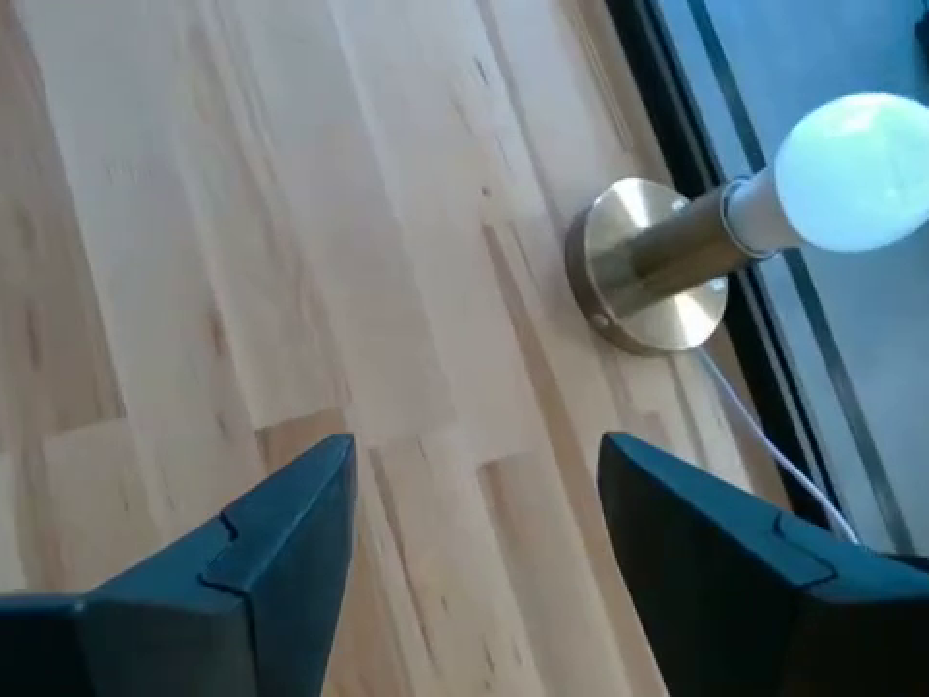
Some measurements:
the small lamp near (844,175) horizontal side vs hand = right
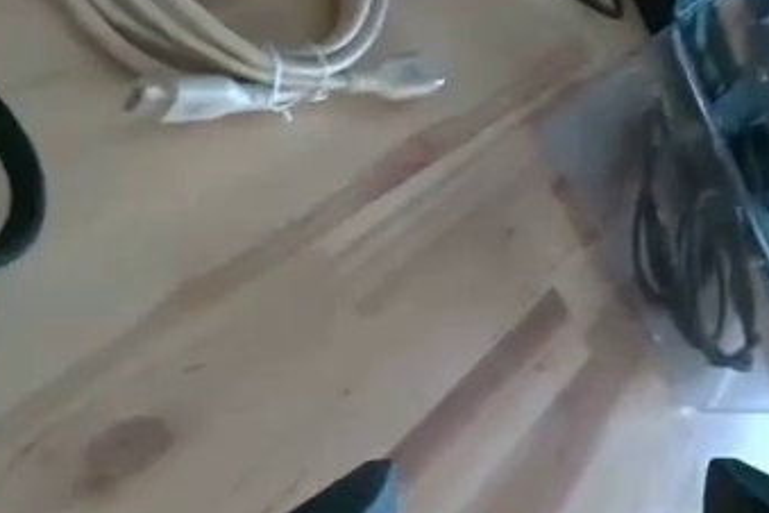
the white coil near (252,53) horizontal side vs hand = left
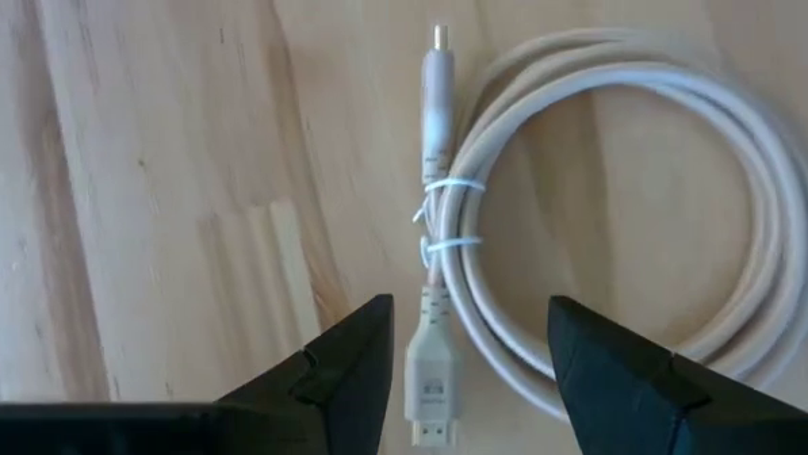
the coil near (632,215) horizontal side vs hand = right
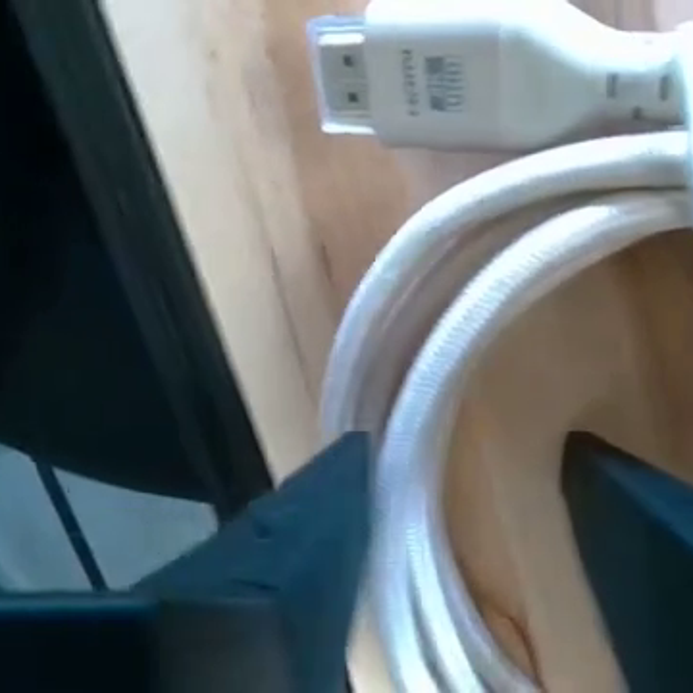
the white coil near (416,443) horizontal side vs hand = left
